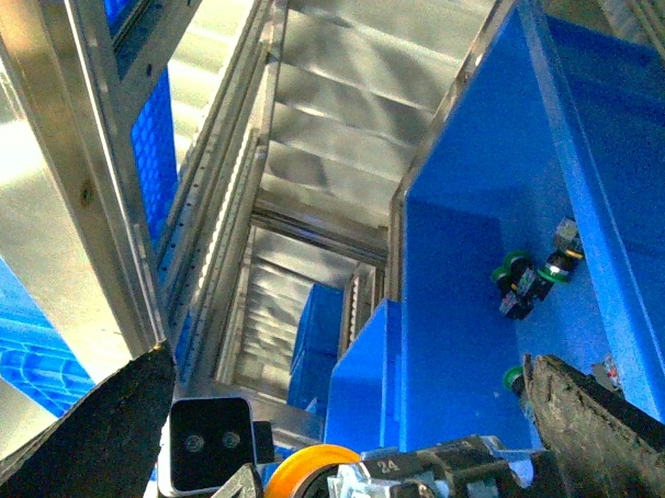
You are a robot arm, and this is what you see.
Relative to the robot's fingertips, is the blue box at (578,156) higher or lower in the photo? Higher.
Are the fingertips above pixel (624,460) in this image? Yep.
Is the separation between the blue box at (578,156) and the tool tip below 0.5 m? Yep.
